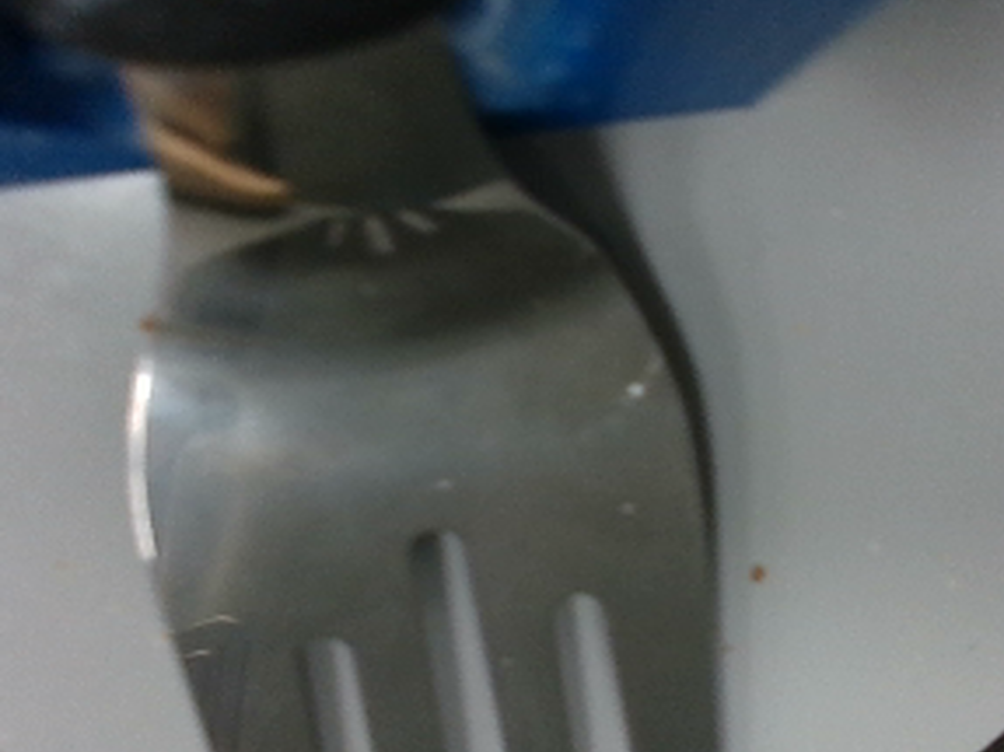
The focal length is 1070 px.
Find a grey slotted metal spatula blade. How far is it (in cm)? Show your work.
Pixel: (418, 494)
Opposite edges: (133, 444), (689, 426)
Apparent size = √((689 - 133)² + (444 - 426)²) = 556 px
Physical size ≈ 4.1 cm
Depth = focal length · physical size / apparent size = 1070 · 4.1 / 556 = 7.9 cm
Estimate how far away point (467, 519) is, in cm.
8.1
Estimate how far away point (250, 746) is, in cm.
8.8
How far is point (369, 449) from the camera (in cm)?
7.7
